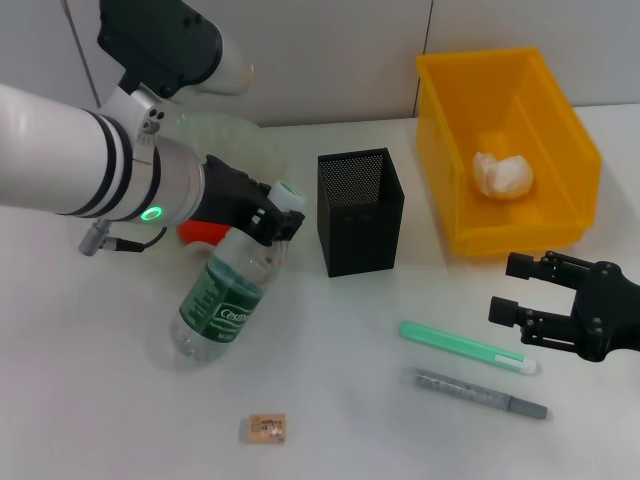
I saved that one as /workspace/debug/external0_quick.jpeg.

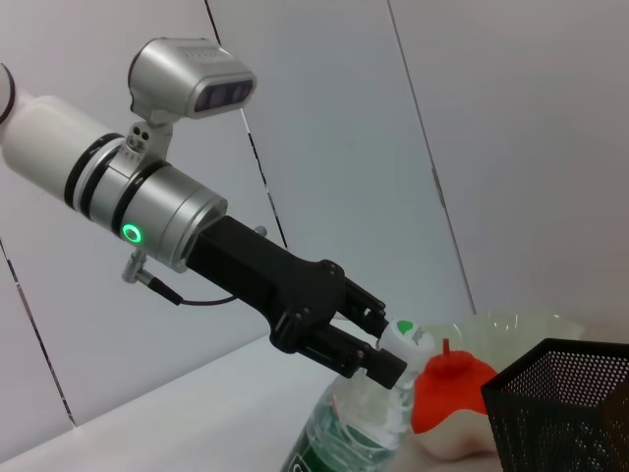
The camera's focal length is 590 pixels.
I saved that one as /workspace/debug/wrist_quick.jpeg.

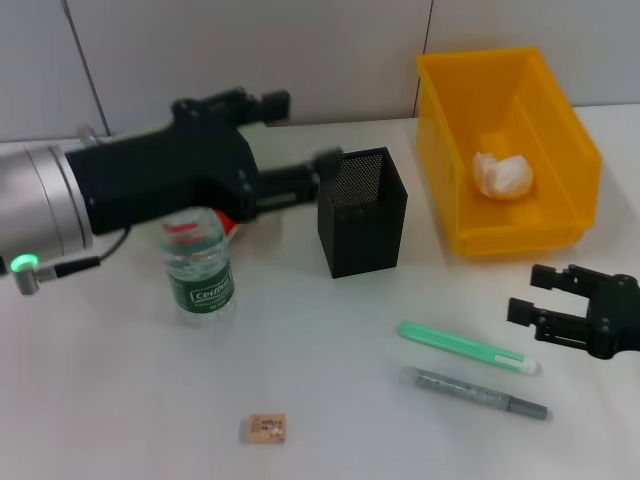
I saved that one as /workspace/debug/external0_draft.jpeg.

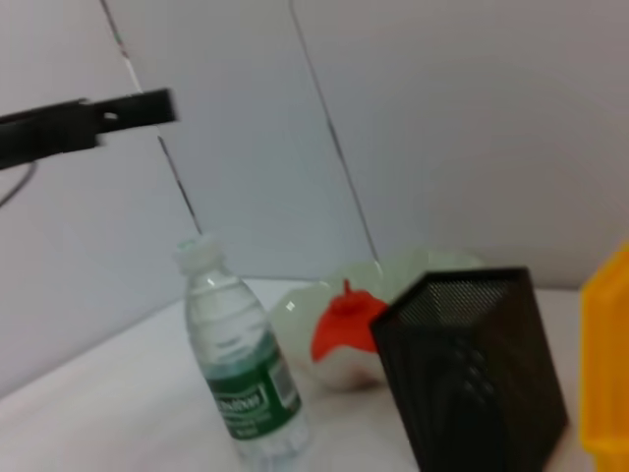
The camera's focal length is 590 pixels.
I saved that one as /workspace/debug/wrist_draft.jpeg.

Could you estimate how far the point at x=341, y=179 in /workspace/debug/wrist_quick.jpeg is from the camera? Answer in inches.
Approx. 32.2 inches
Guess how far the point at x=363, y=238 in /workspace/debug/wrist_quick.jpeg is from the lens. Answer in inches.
Approx. 32.4 inches
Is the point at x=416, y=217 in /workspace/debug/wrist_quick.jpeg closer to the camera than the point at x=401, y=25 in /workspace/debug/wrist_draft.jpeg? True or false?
False
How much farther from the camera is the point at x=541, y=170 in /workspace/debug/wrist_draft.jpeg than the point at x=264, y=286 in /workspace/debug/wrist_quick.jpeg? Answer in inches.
5.4 inches
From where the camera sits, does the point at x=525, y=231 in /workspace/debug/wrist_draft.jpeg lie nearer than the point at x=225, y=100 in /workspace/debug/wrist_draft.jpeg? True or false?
True
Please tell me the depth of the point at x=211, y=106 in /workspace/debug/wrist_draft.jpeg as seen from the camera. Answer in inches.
Approx. 32.3 inches
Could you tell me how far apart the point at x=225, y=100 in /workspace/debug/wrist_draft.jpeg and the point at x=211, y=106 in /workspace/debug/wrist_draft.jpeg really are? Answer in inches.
Approx. 1.5 inches
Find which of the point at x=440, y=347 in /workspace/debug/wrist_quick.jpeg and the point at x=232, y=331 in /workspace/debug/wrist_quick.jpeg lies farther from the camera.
The point at x=232, y=331 in /workspace/debug/wrist_quick.jpeg
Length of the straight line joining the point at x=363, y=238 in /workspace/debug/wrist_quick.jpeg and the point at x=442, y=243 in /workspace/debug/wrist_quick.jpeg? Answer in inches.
Approx. 6.1 inches
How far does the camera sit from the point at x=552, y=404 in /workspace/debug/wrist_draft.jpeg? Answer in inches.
Approx. 14.1 inches
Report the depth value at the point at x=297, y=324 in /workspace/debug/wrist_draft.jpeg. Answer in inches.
Approx. 23.4 inches
